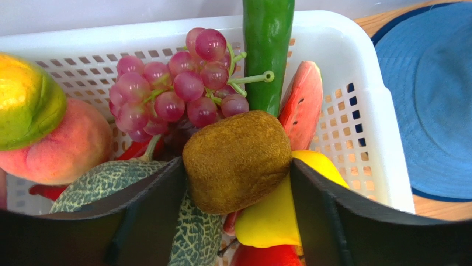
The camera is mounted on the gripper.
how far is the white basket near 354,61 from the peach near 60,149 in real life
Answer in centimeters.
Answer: Straight line: 22.8 centimeters.
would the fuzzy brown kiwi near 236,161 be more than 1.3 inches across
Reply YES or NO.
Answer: YES
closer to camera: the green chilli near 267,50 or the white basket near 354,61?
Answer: The green chilli, it seems.
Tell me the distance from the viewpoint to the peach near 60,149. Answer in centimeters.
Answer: The camera is 18.1 centimeters from the peach near 60,149.
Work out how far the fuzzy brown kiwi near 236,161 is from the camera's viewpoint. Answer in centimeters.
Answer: 11.7 centimeters, roughly.
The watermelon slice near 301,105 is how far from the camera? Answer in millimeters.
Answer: 180 millimeters from the camera.
